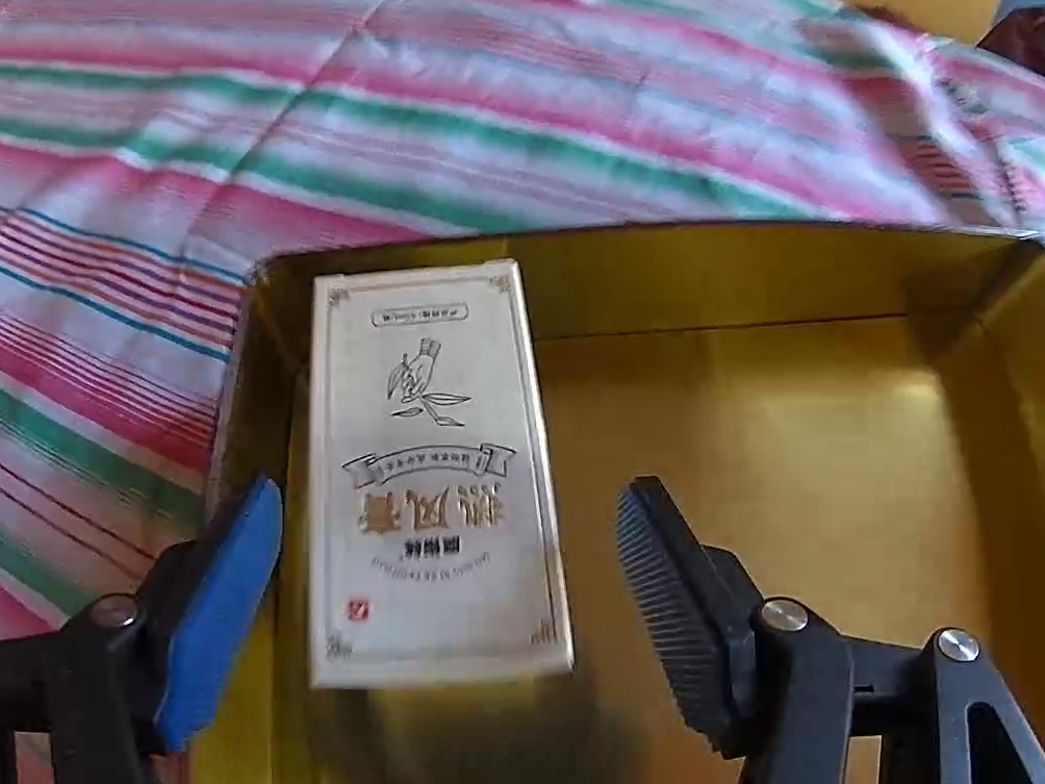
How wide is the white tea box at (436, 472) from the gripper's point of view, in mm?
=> 52 mm or so.
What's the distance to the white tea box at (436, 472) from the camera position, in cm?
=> Roughly 13.2 cm from the viewpoint.
